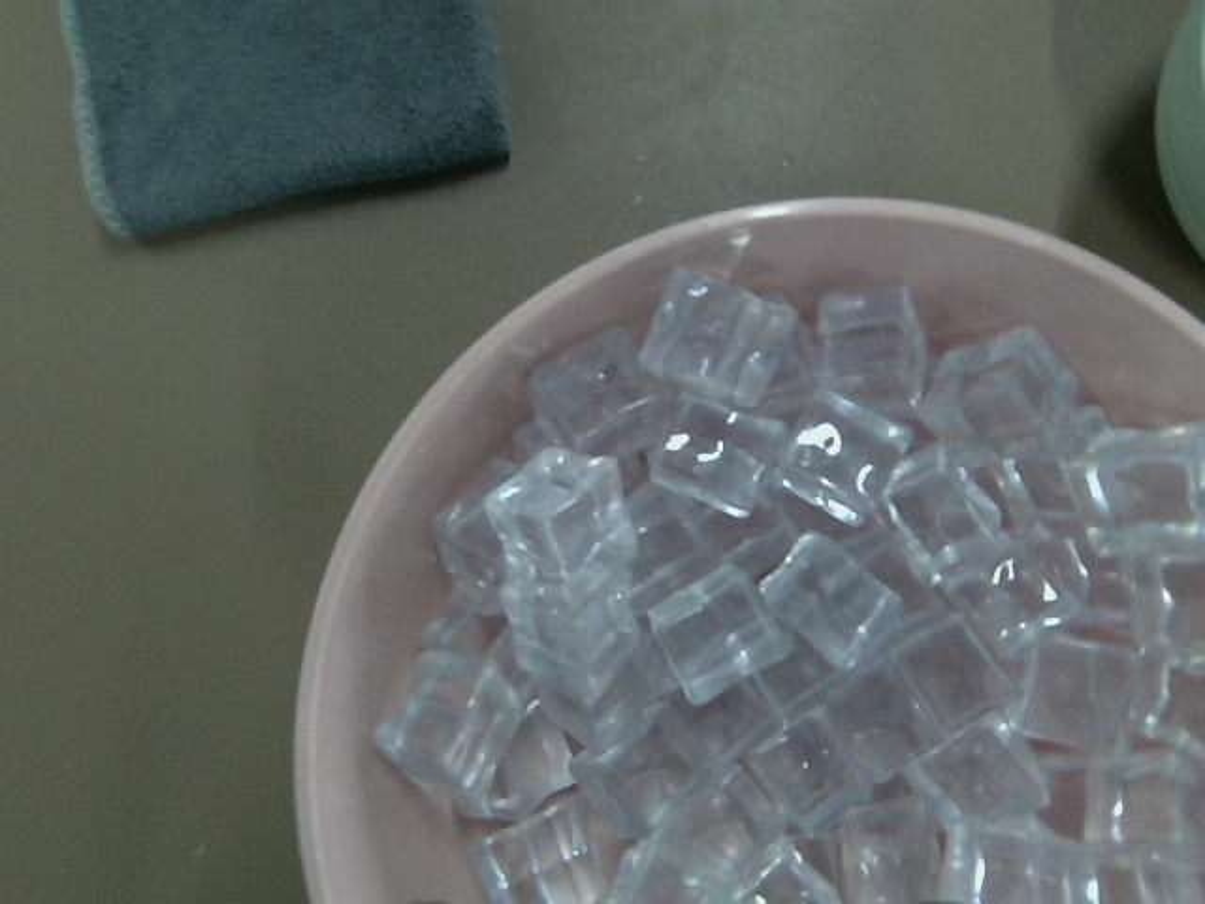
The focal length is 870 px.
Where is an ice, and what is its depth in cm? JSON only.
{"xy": [842, 447], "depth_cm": 19.6}
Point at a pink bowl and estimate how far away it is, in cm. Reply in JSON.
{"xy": [379, 842], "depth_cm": 17.0}
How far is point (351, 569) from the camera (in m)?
0.16
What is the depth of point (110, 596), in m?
0.25
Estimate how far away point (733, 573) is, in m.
0.20
